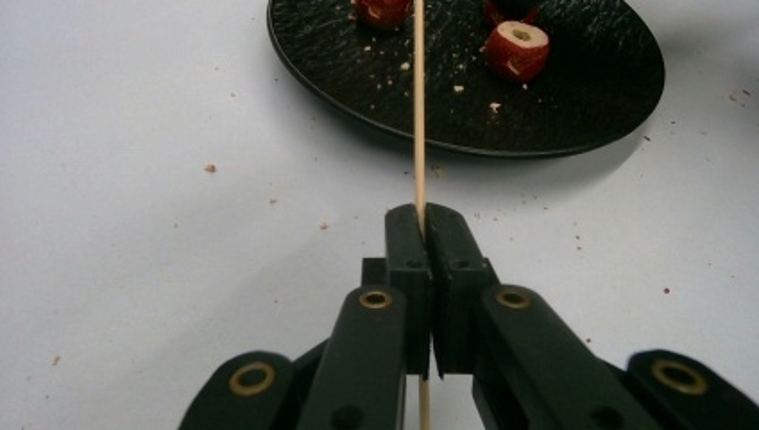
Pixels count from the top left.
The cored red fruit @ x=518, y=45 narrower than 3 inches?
yes
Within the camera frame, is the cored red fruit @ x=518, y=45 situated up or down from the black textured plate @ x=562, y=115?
up
